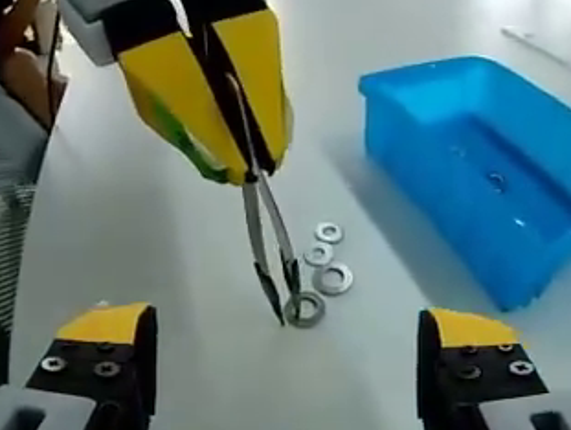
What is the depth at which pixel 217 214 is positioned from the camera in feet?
0.763

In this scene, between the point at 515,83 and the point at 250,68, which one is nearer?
the point at 250,68

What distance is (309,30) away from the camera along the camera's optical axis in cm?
45.5

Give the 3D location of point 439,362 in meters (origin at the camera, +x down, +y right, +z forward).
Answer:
(0.037, 0.037, 0.085)

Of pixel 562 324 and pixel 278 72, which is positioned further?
pixel 562 324

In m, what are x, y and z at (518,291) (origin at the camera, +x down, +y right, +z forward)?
(0.040, 0.107, 0.156)

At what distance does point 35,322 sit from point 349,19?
50.8 cm

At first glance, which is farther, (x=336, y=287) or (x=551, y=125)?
(x=551, y=125)

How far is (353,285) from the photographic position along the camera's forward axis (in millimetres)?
192

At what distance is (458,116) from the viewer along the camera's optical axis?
0.924 feet

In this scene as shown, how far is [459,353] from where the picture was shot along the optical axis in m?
0.085

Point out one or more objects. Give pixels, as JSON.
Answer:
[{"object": "slim metal tweezers", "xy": [272, 241]}]

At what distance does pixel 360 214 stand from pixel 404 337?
3.26 inches

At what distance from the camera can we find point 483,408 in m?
0.064

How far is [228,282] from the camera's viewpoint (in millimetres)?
197

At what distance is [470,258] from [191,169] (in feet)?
0.612

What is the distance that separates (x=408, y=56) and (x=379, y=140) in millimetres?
202

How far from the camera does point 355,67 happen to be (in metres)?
0.370
